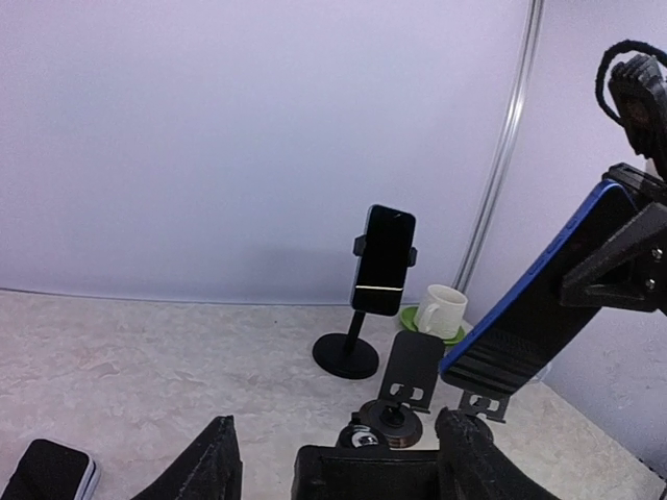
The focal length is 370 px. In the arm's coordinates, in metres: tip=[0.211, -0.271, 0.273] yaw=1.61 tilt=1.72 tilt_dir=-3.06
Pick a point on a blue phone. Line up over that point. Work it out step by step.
Blue phone: at (526, 328)
Where the gripper would land: below the picture
Offset right in the picture ≈ 0.106 m
Offset up in the picture ≈ 0.086 m
Picture right, in the arm's axes = (cos(yaw), sin(yaw)) = (cos(1.61), sin(1.61)) = (-0.039, 0.999)
Picture up, in the arm's axes = (-sin(yaw), cos(yaw)) = (-0.999, -0.039)
Move = offset right · picture right + offset up · picture up = 0.106 · (-0.039, 0.999) + 0.086 · (-0.999, -0.039) = (-0.090, 0.103) m
New position = tip + move = (0.211, -0.271) + (-0.090, 0.103) = (0.121, -0.168) m
Length of the move = √((-0.090)² + 0.103²) = 0.137 m
Lined up already (within 0.02 m)? 0.137 ≥ 0.02, so no
